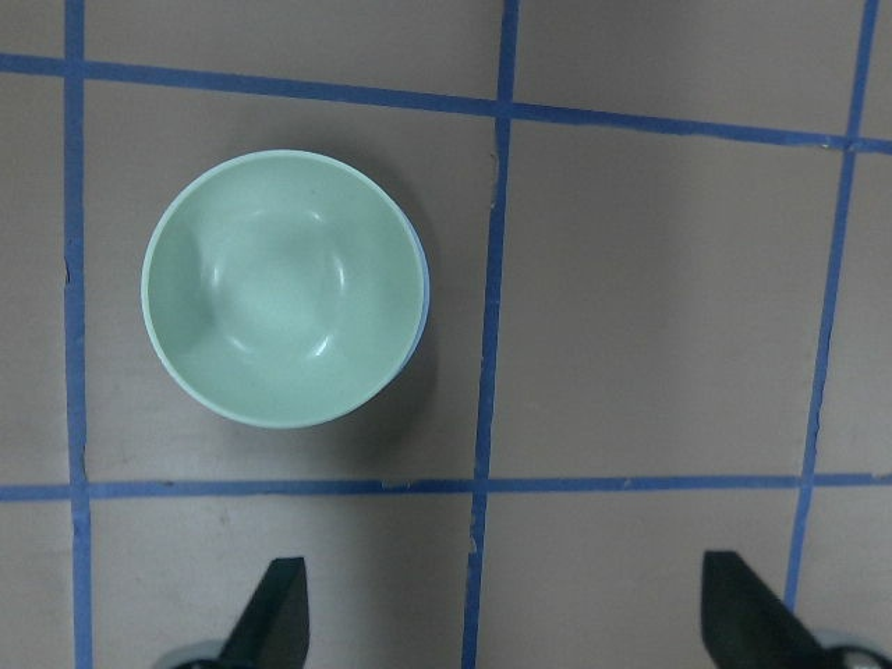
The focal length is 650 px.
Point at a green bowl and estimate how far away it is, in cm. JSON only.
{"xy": [286, 285], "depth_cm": 37.2}
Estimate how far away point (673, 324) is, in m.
0.431
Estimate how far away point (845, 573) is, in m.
0.482
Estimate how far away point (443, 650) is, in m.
0.434
